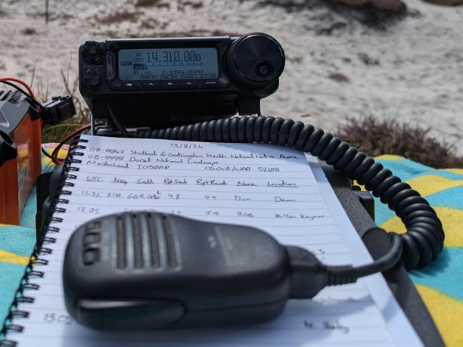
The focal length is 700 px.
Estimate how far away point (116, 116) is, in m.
0.533
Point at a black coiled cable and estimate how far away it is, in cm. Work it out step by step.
Location: (336, 156)
Edge pixels: (141, 129), (442, 229)
Apparent span = sqrt((442 - 141)^2 + (229 - 129)^2) = 317 px
Actual span: about 21.4 cm
Distance from the camera = focal length * actual span / apparent span = 700 * 21.4 / 317 = 47.3 cm
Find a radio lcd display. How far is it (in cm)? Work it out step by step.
Location: (167, 64)
Edge pixels: (118, 65), (217, 63)
Apparent span = sqrt((217 - 118)^2 + (65 - 63)^2) = 99 px
Actual span: about 7.4 cm
Distance from the camera = focal length * actual span / apparent span = 700 * 7.4 / 99 = 52.3 cm
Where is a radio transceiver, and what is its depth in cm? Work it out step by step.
Location: (178, 78)
Edge pixels: (80, 85), (283, 69)
Apparent span = sqrt((283 - 80)^2 + (85 - 69)^2) = 204 px
Actual span: about 15.2 cm
Distance from the camera = focal length * actual span / apparent span = 700 * 15.2 / 204 = 52.2 cm
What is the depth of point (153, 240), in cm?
32.8
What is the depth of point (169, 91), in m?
0.523
